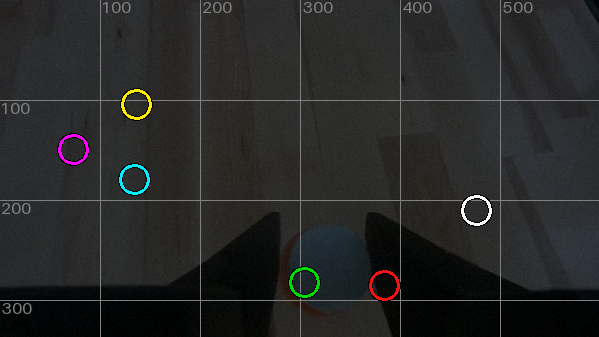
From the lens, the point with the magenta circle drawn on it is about 20.9 cm away.
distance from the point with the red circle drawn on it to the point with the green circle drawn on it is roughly 2.4 cm
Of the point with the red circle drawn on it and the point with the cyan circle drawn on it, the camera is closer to the point with the red circle drawn on it.
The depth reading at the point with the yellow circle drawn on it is 22.3 cm.
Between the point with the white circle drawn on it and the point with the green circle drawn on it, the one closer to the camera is the point with the green circle drawn on it.
